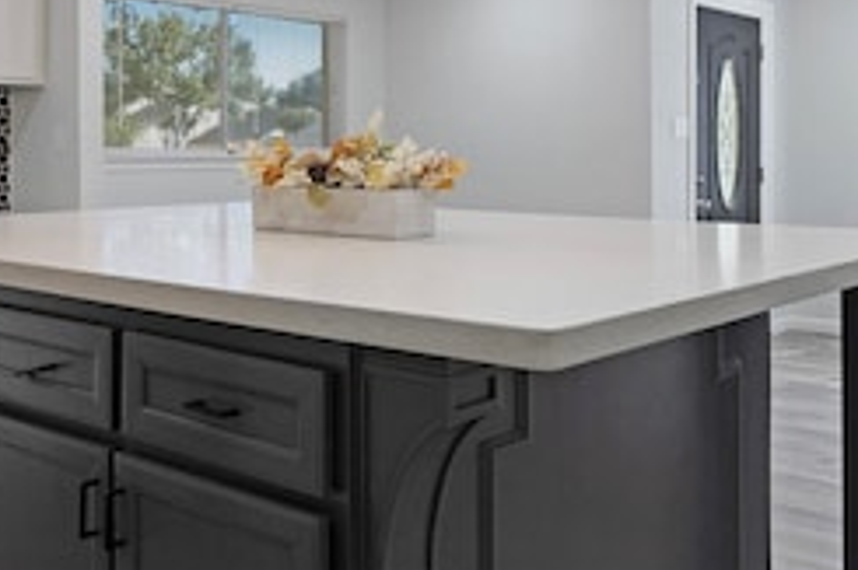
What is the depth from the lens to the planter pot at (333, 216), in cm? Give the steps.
Edges: (252, 210), (436, 216)
Physical span across the view ≈ 36.8 cm
Span in the image = sqrt((436 - 252)^2 + (216 - 210)^2) = 184 px
Focal length ≈ 1140 px
Depth = focal length * physical span / span in the image = 1140 * 36.8 / 184 = 228.0 cm
